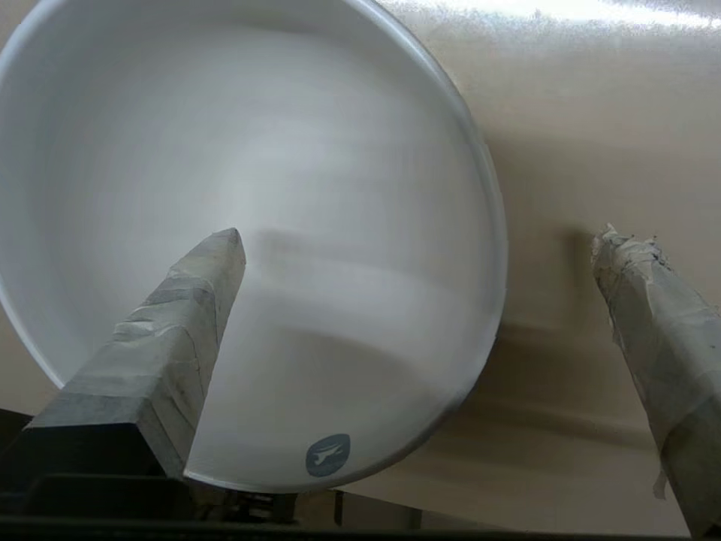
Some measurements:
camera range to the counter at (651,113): 130 millimeters
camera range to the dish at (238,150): 134 millimeters
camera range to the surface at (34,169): 105 millimeters
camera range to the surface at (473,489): 181 millimeters
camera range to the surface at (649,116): 131 millimeters
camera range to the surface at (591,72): 130 millimeters
